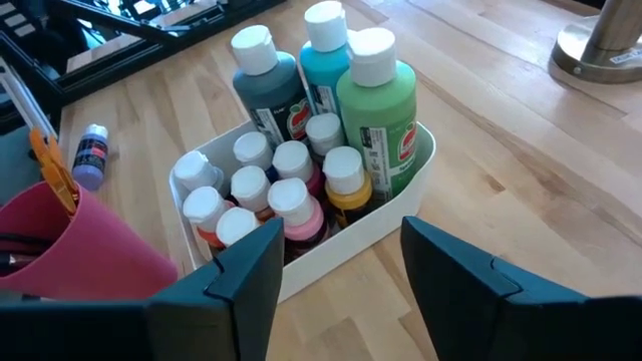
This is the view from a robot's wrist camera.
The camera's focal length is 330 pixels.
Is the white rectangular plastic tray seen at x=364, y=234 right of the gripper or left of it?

Right.

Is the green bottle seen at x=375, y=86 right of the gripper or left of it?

Right.

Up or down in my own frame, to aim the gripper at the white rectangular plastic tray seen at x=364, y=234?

Down.

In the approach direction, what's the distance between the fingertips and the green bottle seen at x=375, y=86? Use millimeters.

104 mm.

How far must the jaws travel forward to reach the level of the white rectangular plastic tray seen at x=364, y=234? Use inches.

5.3 in.

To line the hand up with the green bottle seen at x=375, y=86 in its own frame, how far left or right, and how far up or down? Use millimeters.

Right by 22 mm, up by 38 mm.

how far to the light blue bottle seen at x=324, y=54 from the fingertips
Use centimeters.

15.8 cm.

